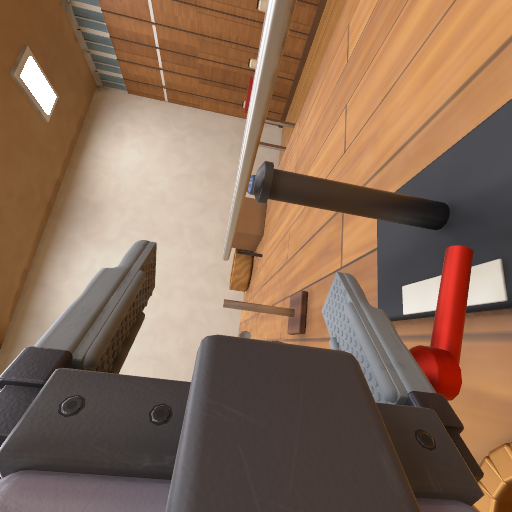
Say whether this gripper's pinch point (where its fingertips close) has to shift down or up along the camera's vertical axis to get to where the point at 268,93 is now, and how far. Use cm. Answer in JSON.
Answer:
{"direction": "up", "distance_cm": 7.5}

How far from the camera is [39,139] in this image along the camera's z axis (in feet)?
15.38

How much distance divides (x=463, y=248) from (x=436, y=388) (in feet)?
0.23

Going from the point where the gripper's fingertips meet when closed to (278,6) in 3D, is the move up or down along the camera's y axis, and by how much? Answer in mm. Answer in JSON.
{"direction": "up", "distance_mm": 84}

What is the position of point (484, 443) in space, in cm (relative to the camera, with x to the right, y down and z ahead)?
(13.8, 11.3, 17.5)

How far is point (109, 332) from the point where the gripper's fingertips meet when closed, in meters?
0.08

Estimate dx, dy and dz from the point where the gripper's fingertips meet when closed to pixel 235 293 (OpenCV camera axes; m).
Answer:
(-0.378, 0.689, 5.256)

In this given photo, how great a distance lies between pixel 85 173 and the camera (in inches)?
220.65

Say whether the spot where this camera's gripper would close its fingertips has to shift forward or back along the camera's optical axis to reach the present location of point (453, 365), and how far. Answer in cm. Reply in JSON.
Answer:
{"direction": "back", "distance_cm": 3.8}

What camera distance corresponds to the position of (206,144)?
621.7 cm

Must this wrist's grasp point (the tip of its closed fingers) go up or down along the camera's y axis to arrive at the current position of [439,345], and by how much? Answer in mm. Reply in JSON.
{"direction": "down", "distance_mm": 27}

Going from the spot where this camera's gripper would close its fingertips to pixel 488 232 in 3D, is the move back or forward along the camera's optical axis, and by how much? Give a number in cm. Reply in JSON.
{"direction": "forward", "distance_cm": 2.3}

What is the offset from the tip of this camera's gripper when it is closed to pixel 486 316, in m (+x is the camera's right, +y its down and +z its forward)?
(0.154, 0.026, 0.029)

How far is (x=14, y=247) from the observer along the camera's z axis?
4.52 metres

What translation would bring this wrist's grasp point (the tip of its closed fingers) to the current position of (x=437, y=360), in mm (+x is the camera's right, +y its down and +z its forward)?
(81, 31, -38)

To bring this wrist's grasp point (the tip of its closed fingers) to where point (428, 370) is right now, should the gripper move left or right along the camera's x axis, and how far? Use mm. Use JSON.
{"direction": "right", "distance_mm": 76}

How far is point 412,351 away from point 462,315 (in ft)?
0.10

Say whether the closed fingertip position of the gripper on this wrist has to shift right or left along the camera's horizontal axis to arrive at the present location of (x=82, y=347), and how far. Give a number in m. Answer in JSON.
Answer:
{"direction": "left", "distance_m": 0.044}

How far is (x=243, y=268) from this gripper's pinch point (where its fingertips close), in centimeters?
134.2
